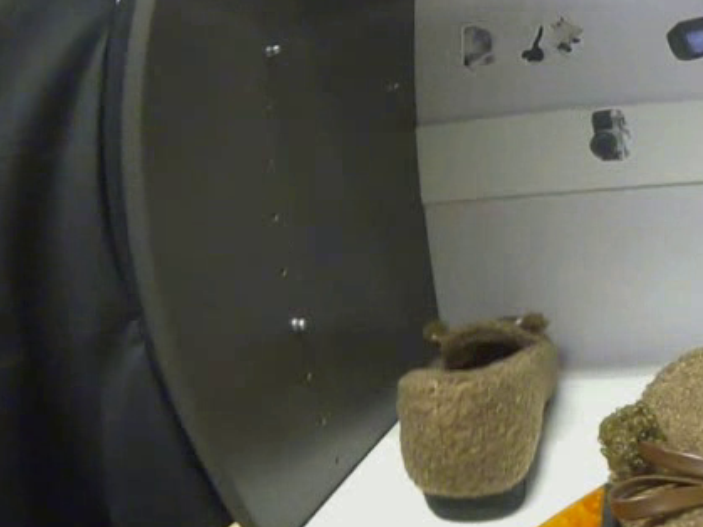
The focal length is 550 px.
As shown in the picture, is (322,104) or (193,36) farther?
(322,104)

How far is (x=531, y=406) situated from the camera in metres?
0.249

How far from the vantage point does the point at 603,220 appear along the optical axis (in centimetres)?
39.3

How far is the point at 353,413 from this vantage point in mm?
335

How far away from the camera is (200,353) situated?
238 mm

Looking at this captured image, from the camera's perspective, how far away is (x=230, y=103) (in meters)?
0.258

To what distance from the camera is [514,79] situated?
41.1cm

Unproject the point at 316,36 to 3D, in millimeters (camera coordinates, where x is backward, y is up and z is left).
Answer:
(-316, 154, 35)

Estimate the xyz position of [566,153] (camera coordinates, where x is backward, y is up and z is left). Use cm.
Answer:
(-39.8, 10.0, -16.3)

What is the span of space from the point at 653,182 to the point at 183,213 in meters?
0.334

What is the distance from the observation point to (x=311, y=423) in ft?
0.977

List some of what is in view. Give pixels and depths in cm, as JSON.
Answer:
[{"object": "pale back panel", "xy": [626, 257], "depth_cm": 38.9}, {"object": "white bottom shelf", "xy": [376, 517], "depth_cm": 26.5}, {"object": "shoe cabinet", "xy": [257, 140], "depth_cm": 27.7}]

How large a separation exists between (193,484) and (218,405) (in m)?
0.838

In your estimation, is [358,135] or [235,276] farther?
[358,135]

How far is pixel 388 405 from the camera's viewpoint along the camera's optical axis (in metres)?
0.374

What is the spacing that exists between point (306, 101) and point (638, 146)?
0.253 meters

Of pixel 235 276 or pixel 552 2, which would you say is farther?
pixel 552 2

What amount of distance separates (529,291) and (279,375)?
0.243 meters
